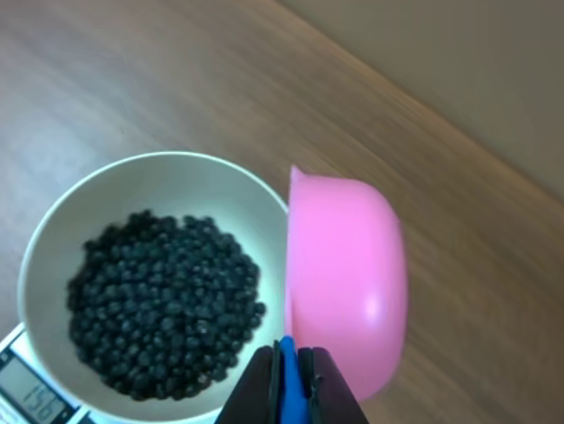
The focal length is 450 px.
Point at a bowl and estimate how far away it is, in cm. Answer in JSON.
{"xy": [182, 184], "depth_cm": 32.5}
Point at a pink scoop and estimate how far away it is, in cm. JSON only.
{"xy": [345, 261], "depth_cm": 12.4}
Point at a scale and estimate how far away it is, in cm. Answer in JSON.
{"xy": [36, 420], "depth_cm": 29.6}
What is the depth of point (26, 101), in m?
0.415
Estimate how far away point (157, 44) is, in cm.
47.1
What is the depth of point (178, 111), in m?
0.439
